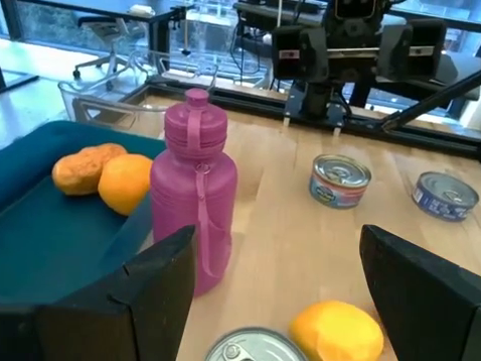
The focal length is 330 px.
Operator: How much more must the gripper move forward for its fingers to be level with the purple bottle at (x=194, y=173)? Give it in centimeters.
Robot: 13.9
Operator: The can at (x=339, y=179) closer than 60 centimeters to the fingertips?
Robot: Yes
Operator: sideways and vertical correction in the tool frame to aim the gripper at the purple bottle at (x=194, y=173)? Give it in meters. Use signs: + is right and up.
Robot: (-0.049, -0.023)
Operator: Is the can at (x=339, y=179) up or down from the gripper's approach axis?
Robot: down
